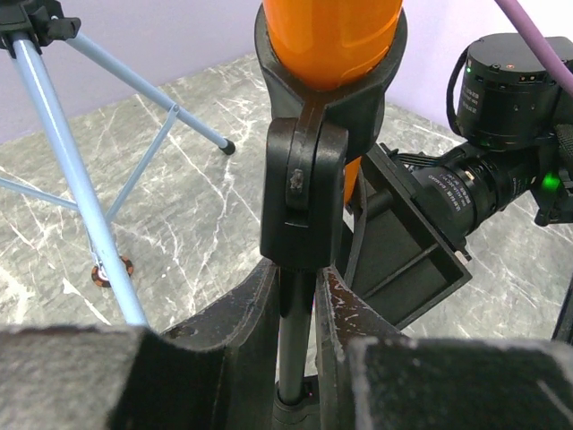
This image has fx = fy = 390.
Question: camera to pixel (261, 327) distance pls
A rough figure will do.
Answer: Its depth is about 8 centimeters.

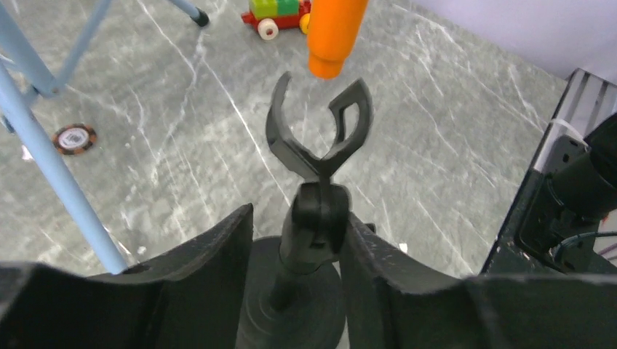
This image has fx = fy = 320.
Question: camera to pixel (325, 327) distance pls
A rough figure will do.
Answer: Its depth is about 25 centimeters.

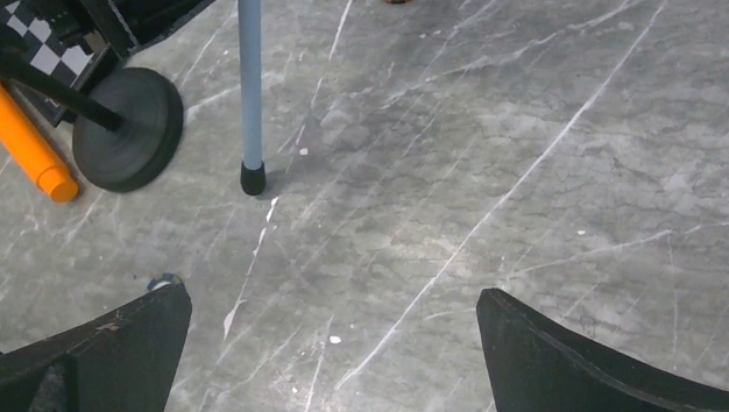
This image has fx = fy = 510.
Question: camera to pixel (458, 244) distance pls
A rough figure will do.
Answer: Its depth is about 33 centimeters.

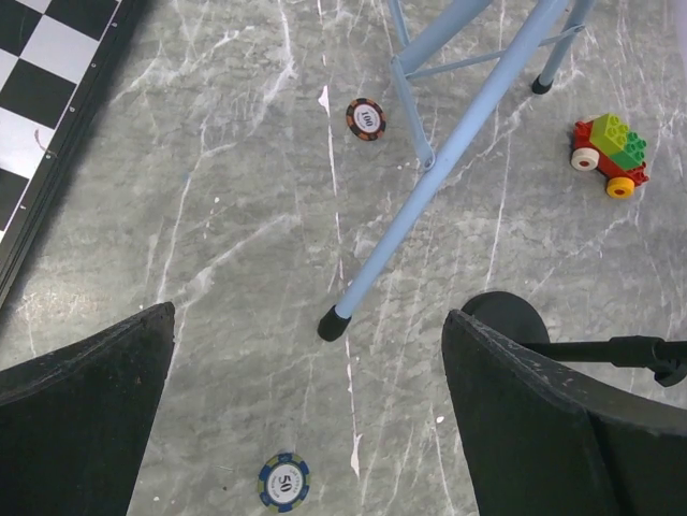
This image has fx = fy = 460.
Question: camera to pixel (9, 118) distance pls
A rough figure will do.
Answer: Its depth is about 27 centimeters.

